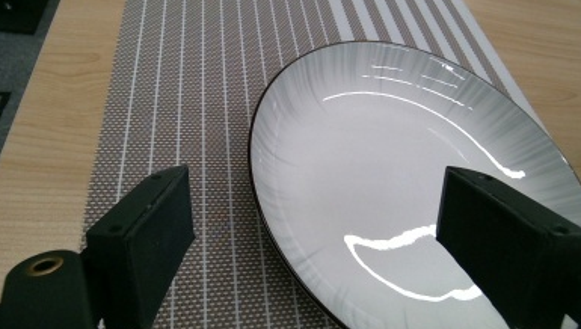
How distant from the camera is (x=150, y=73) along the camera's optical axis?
0.188m

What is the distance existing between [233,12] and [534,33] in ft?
0.984

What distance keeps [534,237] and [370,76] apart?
6.23 inches

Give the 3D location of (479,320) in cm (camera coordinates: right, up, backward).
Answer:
(8.8, -7.3, -15.3)

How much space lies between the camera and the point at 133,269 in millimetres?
64

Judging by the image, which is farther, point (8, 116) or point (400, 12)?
point (8, 116)

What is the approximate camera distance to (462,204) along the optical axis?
8.7 centimetres

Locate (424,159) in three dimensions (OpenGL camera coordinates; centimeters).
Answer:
(8.3, 0.3, -20.3)

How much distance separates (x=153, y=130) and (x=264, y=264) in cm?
9.0

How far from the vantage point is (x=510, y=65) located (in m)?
0.285

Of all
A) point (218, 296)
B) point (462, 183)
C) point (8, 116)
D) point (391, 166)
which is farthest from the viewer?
point (8, 116)

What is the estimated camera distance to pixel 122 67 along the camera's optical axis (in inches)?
7.31

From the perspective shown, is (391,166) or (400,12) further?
(400,12)

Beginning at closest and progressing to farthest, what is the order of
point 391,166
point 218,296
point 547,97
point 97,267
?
point 97,267, point 218,296, point 391,166, point 547,97

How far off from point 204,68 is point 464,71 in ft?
0.532

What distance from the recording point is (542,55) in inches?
12.11

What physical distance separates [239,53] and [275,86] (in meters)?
0.065

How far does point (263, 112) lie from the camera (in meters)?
0.155

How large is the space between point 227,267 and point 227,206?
29 mm

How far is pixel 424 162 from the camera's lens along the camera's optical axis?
0.202m

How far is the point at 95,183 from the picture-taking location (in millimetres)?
148

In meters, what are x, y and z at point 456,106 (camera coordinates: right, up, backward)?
(0.107, 0.038, -0.213)

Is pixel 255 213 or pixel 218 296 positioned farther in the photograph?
pixel 255 213
